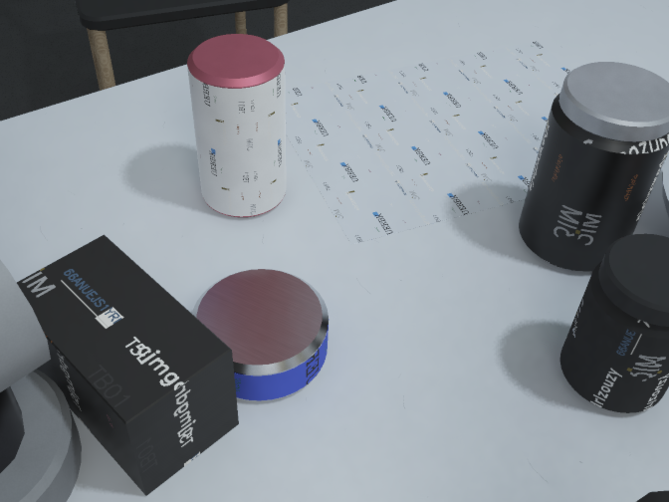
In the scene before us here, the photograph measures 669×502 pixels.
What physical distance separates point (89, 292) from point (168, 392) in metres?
0.085

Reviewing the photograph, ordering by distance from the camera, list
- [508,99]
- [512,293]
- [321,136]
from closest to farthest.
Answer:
1. [512,293]
2. [321,136]
3. [508,99]

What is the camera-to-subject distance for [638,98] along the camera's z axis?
477mm

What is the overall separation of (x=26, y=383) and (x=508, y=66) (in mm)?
537

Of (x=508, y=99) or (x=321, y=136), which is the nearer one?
(x=321, y=136)

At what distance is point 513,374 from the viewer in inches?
19.04

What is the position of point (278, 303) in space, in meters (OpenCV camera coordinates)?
(-0.035, 0.033, 0.472)

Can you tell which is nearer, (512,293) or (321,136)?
(512,293)

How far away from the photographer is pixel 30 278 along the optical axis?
0.428 m

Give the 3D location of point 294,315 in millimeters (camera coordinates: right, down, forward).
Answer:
(-25, 39, 466)

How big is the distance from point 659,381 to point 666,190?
16.0 centimetres

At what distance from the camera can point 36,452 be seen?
0.393 m

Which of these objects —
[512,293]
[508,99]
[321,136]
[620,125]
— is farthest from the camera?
[508,99]

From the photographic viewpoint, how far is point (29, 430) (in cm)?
40.2

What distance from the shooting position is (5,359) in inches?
13.03

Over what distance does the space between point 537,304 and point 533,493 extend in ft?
0.472

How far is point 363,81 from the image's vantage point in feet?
2.359

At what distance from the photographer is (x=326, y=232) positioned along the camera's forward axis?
57.0 centimetres

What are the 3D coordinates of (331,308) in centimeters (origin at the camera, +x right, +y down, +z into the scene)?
(-0.2, 3.9, 51.7)

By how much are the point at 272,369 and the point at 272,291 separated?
0.192 feet

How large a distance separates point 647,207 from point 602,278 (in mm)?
212

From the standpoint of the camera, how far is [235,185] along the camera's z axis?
55.1 cm
